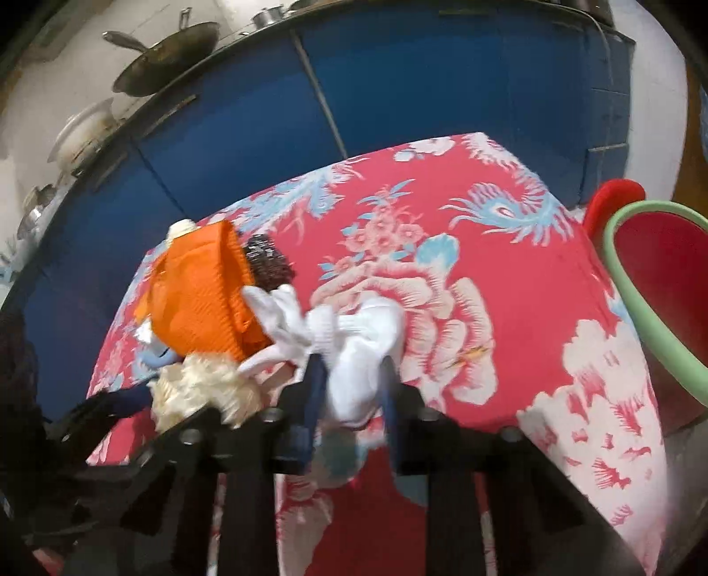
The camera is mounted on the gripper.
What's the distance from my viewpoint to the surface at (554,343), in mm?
102mm.

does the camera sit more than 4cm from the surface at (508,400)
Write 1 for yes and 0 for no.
1

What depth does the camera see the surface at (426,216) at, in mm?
188mm.

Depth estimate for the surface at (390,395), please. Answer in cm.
9.1cm.

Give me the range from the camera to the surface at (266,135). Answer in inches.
17.0in.

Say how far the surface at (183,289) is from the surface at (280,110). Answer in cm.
42.6cm.

